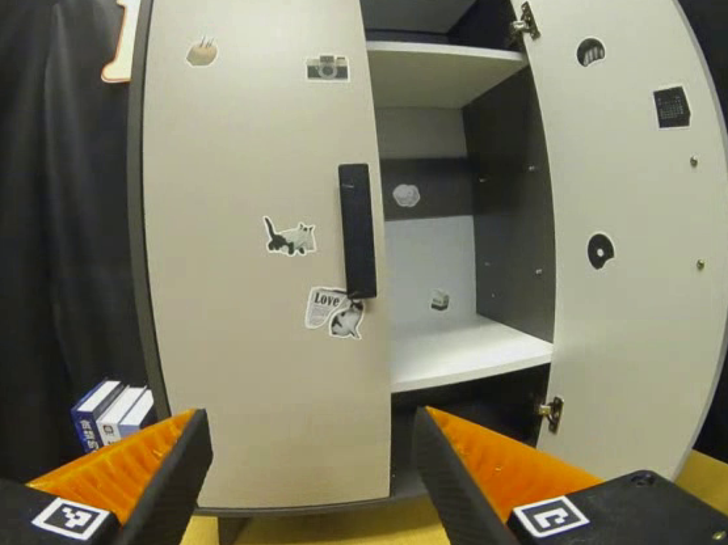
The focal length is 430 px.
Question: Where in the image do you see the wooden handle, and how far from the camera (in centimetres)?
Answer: No wooden handle in view, so I can't say.

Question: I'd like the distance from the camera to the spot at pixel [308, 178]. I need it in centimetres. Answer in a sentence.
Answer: It's roughly 40.6 cm from the lens.

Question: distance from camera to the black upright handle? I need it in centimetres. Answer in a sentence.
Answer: It's roughly 39.2 cm from the lens.

